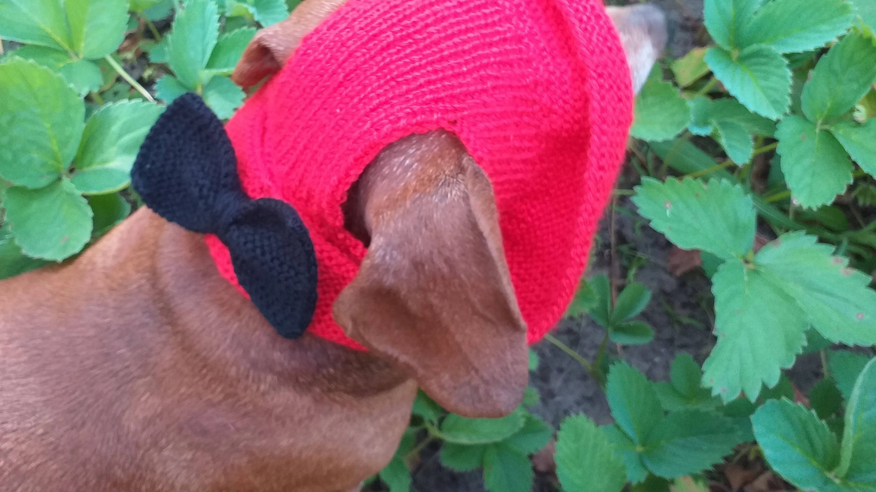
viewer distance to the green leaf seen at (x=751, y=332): 41 cm
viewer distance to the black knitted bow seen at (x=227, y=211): 33 cm
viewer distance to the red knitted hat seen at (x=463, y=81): 30 cm
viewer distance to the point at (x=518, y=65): 31 cm
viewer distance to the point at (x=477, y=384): 31 cm
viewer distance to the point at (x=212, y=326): 35 cm
